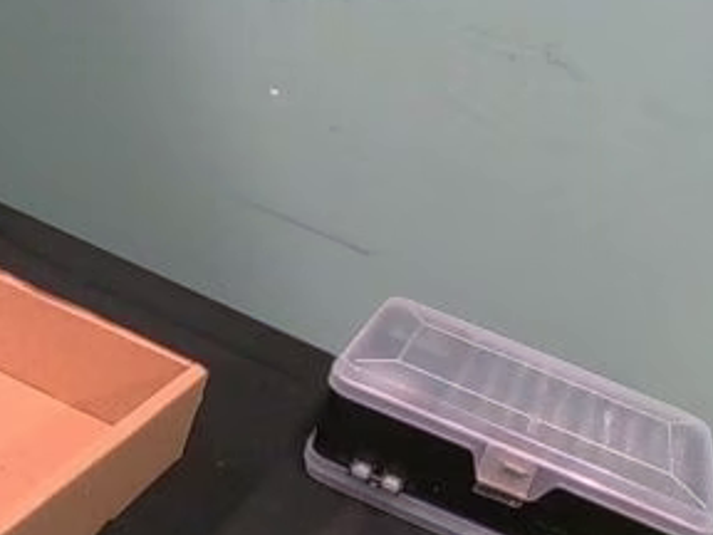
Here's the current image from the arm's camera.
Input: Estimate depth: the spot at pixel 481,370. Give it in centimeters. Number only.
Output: 39.8
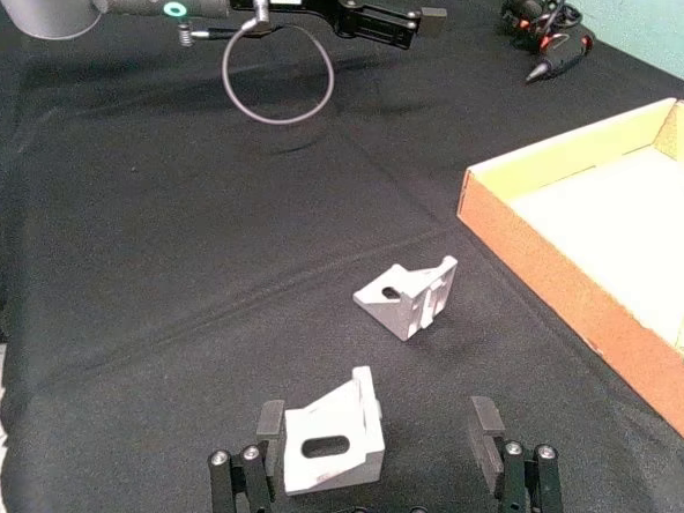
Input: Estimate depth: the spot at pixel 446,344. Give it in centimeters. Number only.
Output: 24.3
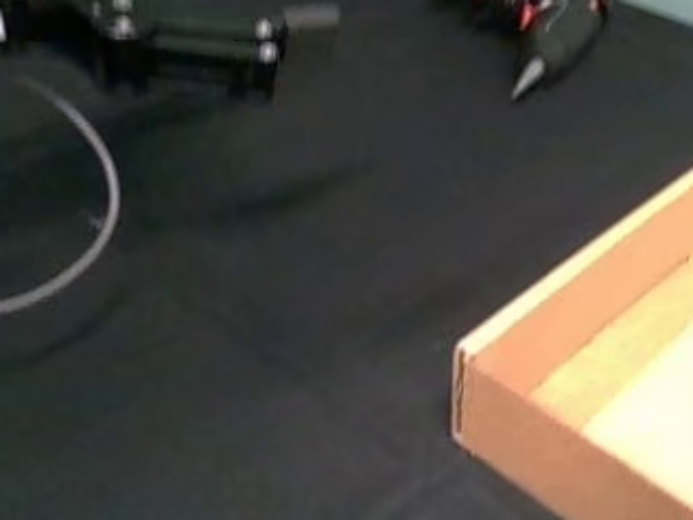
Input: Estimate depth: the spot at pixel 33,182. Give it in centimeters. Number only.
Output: 38.2
